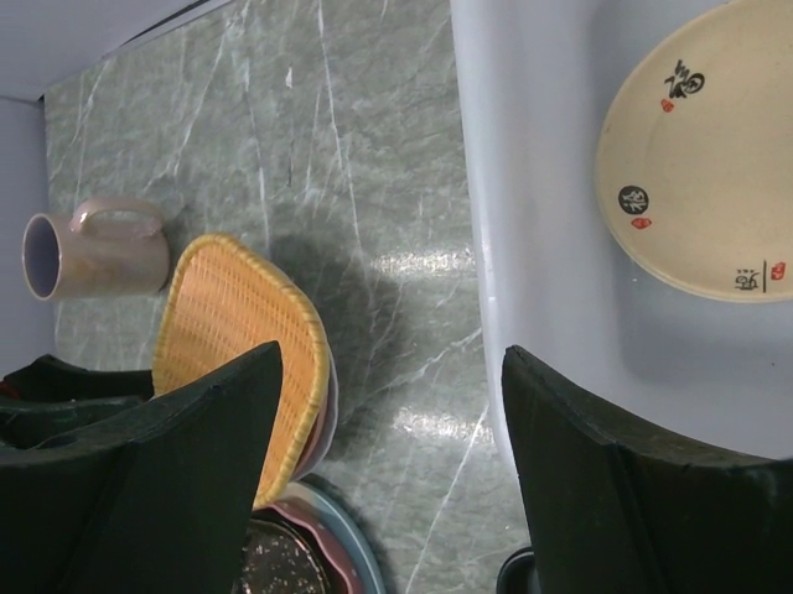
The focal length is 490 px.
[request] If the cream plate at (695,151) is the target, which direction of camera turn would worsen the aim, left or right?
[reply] left
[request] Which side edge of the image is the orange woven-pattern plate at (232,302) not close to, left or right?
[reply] right
